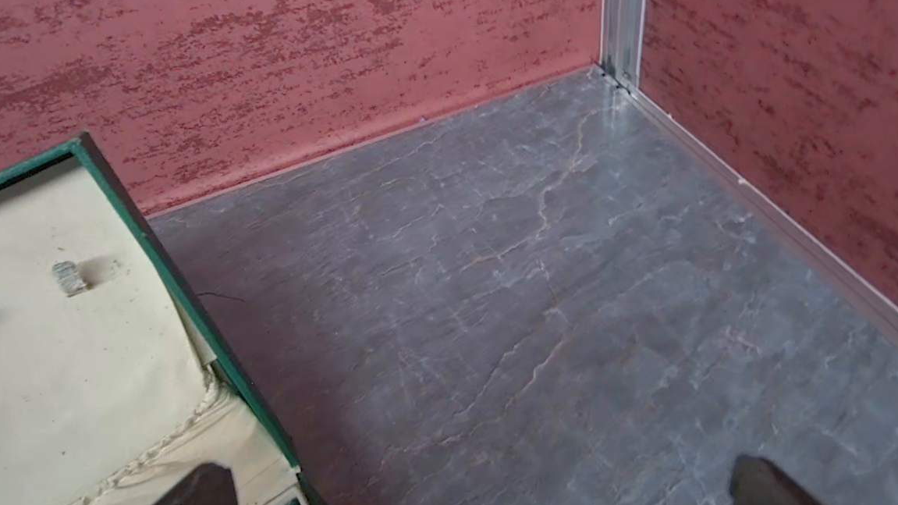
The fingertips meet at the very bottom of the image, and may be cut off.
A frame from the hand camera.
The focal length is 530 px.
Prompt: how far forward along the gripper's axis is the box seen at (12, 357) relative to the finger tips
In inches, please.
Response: 3.7 inches

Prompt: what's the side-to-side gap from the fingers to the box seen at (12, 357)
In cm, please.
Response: 18.3 centimeters left

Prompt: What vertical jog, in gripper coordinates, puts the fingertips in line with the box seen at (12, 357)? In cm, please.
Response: 5.8 centimeters down

